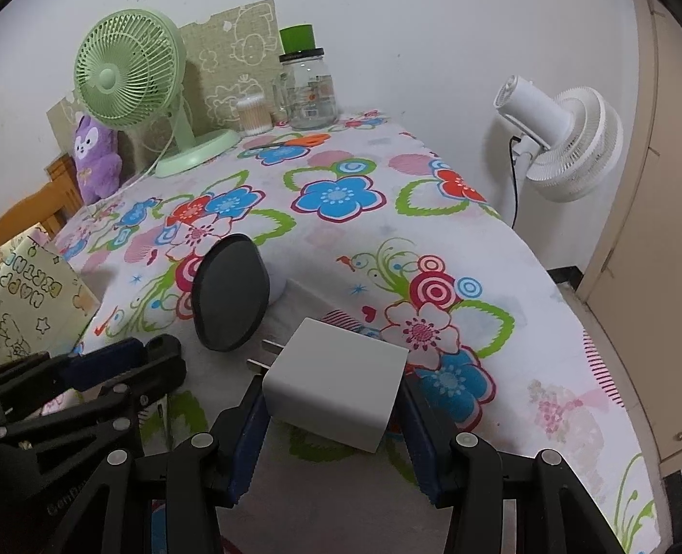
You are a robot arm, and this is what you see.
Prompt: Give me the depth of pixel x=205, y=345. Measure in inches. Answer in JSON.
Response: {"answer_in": 5.7}

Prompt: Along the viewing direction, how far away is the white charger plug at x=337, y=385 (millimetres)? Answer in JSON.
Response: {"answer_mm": 95}

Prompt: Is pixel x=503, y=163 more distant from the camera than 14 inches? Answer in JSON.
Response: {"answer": true}

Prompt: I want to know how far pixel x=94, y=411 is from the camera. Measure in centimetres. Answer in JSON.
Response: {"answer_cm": 7.4}

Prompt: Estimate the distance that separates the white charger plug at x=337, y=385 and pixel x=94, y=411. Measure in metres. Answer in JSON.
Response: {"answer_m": 0.095}

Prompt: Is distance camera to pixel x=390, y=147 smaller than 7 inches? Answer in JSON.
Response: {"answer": false}

